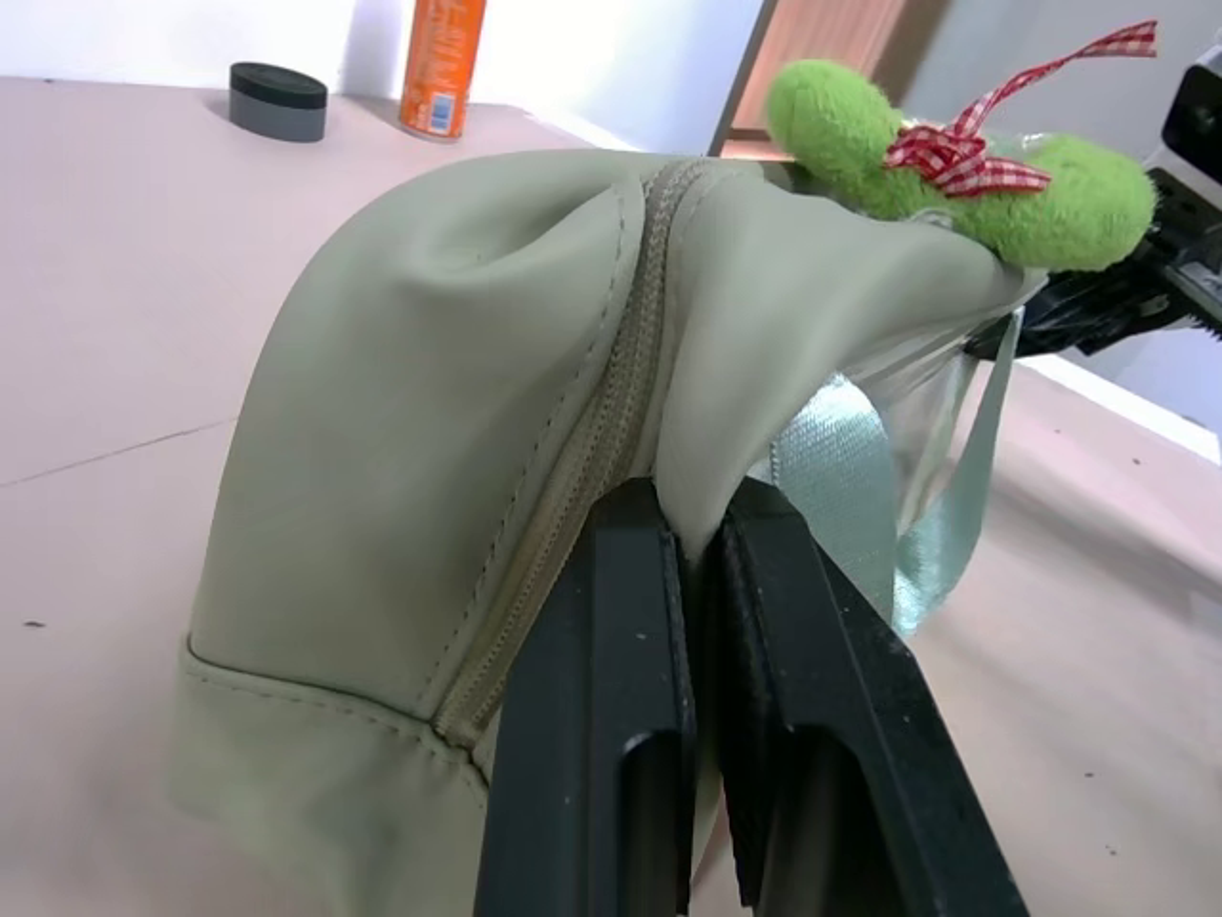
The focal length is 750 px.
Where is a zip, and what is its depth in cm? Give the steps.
Location: (600, 449)
Edge pixels: (473, 745), (703, 163)
Span in pixels = √((703 − 473)² + (745 − 163)²) = 626 px
Actual span ≈ 9.1 cm
Depth = focal length × actual span ÷ span in pixels = 750 × 9.1 ÷ 626 = 10.9 cm
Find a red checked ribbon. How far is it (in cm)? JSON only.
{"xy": [948, 157], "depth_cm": 13.3}
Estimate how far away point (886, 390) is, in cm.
13.8
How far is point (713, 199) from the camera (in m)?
0.102
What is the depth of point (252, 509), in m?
0.109
